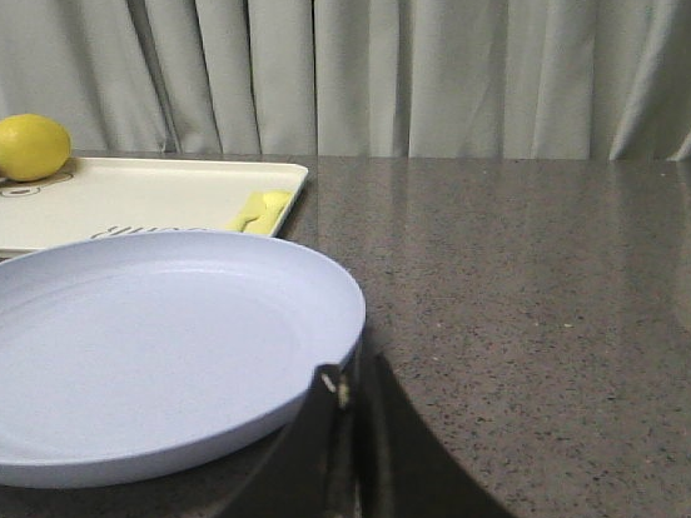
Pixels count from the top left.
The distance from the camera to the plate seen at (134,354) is 12.7 inches.
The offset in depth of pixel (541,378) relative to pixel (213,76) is -16.9 inches.
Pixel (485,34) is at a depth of 26.9 inches.
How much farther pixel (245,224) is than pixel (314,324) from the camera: 6.7 inches.
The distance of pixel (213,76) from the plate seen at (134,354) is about 19.4 inches.
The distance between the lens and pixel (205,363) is 12.4 inches.
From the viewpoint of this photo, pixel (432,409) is 11.1 inches away.
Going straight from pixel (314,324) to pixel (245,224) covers 7.6 inches.
